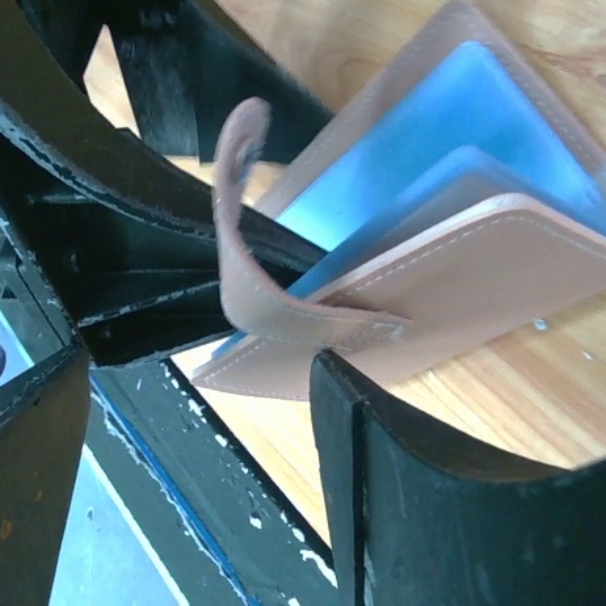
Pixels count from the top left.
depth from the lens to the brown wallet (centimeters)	12.1
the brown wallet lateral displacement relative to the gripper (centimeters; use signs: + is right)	6.6
